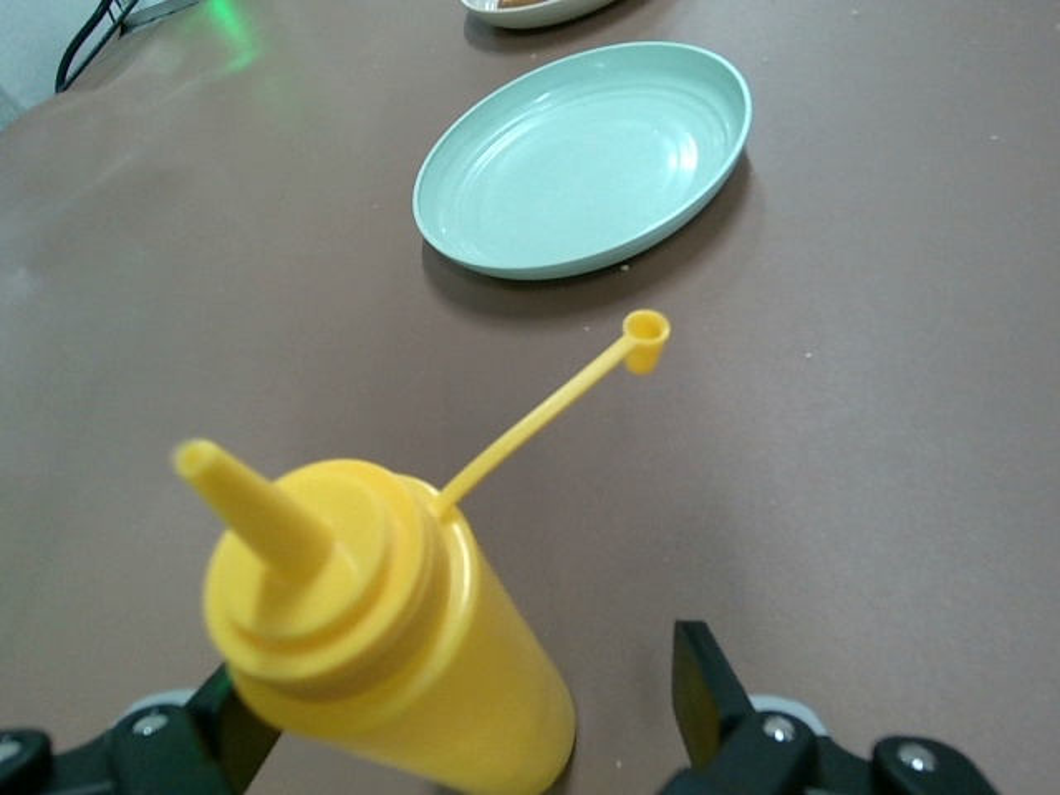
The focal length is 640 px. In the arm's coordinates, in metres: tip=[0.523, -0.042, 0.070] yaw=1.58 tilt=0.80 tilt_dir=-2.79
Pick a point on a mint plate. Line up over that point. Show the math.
Mint plate: pixel (588, 158)
Where the gripper would land: (491, 633)
Offset right in the image ≈ 0.026 m
Offset up in the image ≈ 0.297 m
Image right, in the arm's axes = (cos(yaw), sin(yaw)) = (cos(1.58), sin(1.58)) = (-0.009, 1.000)
Image up, in the arm's axes = (-sin(yaw), cos(yaw)) = (-1.000, -0.009)
Move = offset right × image right + offset up × image up = 0.026 × (-0.009, 1.000) + 0.297 × (-1.000, -0.009) = (-0.297, 0.023) m
Goal = tip + move = (0.523, -0.042) + (-0.297, 0.023) = (0.226, -0.019) m
Distance to move = √((-0.297)² + 0.023²) = 0.298 m
Lined up to begin with (within 0.02 m)? 0.298 ≥ 0.02, so no
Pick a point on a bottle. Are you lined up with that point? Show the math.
Bottle: pixel (390, 638)
Where the gripper would land: (491, 633)
Offset right in the image ≈ 0.016 m, after correcting for the viewing angle (in raw pixels, the point is left of the landing spot)
Offset up in the image ≈ -0.022 m
Image right, in the arm's axes = (cos(yaw), sin(yaw)) = (cos(1.58), sin(1.58)) = (-0.009, 1.000)
Image up, in the arm's axes = (-sin(yaw), cos(yaw)) = (-1.000, -0.009)
Move = offset right × image right + offset up × image up = 0.016 × (-0.009, 1.000) + (-0.022) × (-1.000, -0.009) = (0.022, 0.016) m
Goal = tip + move = (0.523, -0.042) + (0.022, 0.016) = (0.545, -0.026) m
Distance to move = √(0.022² + 0.016²) = 0.027 m
Lined up (within 0.02 m)? 0.027 ≥ 0.02, so no
